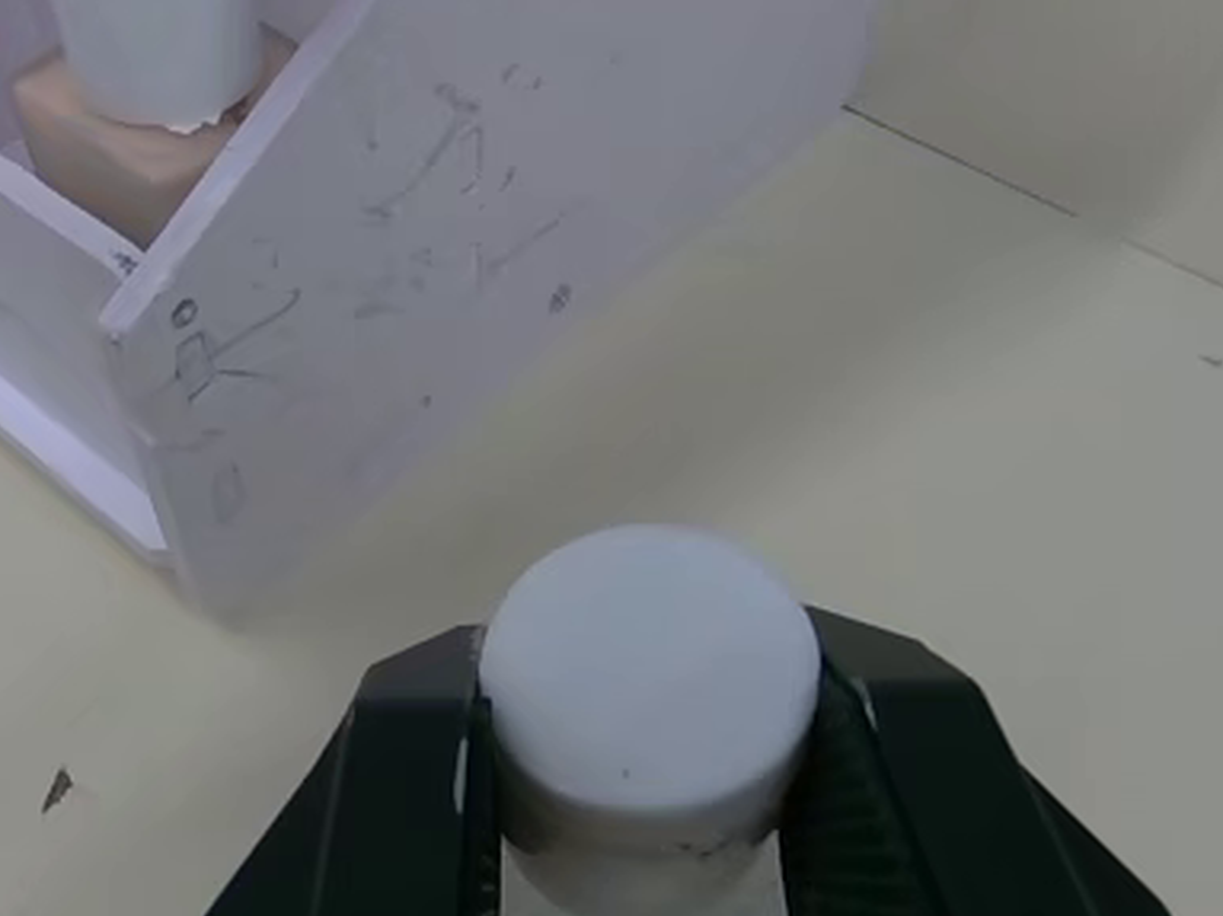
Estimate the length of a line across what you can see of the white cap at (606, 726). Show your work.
Physical size ≈ 2.0 cm
Opposite edges: (496, 726), (809, 726)
Size in the image = 809 - 496 = 313 px
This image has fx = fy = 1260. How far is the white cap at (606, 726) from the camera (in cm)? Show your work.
Distance = focal length * physical size / size in the image = 1260 * 2.0 / 313 = 8.1 cm
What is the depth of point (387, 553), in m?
0.21
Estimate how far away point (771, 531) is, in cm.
21.5
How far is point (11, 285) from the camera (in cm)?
17.9
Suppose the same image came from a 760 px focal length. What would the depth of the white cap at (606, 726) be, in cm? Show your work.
Distance = focal length * physical size / size in the image = 760 * 2.0 / 313 = 4.9 cm
